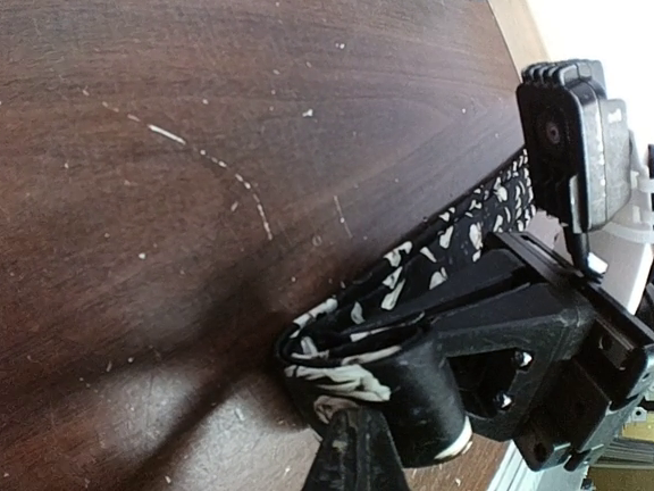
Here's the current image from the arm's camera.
**Give the along-axis distance from the fingertip plane to the fabric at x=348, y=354.**
1.0 centimetres.

**What is the two-direction offset between the gripper axis and the fabric?**
Left 0.2 centimetres, up 1.7 centimetres.

